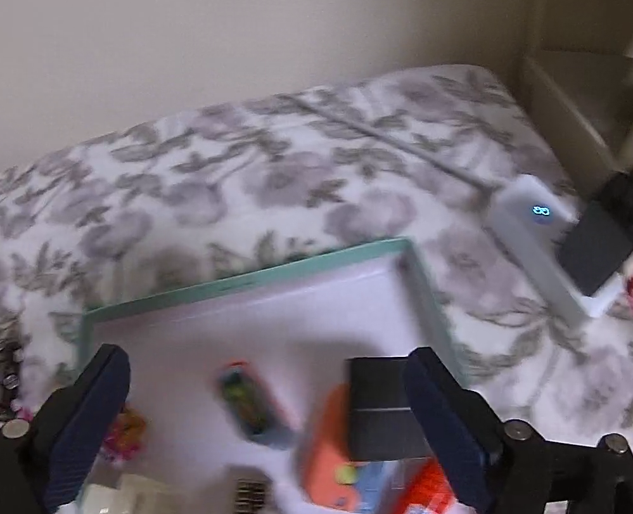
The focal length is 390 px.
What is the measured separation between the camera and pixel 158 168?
0.338 m

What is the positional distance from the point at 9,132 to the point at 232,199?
1.102ft

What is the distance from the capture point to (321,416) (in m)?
0.197

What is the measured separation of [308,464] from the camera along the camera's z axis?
0.186 m

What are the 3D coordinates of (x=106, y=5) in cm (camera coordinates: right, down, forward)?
(-19.9, -25.0, 28.4)

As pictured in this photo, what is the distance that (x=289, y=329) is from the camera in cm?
24.3

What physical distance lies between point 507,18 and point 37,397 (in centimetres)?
60.0

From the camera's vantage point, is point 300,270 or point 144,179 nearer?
point 300,270

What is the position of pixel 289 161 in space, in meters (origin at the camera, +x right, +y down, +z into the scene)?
(-0.022, -0.081, 0.323)

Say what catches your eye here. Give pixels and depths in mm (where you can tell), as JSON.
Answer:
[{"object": "tray", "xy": [250, 282], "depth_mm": 241}, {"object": "orange case", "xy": [329, 460], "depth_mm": 180}, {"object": "black charger block", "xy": [380, 406], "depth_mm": 170}, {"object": "glue stick", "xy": [415, 511], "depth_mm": 162}, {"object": "white power strip", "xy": [535, 238], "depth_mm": 232}, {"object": "black adapter", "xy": [605, 238]}]

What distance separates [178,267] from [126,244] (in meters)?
0.058

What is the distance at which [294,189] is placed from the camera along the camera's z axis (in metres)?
0.306

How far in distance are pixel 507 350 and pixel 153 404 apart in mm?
227

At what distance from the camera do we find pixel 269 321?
24.7 cm

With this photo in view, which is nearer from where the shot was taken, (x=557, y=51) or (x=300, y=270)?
(x=300, y=270)

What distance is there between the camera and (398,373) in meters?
0.176

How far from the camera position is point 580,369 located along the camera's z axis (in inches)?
8.19

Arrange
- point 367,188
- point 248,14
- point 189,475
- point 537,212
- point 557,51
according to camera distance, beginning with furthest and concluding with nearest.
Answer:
point 557,51, point 248,14, point 367,188, point 537,212, point 189,475
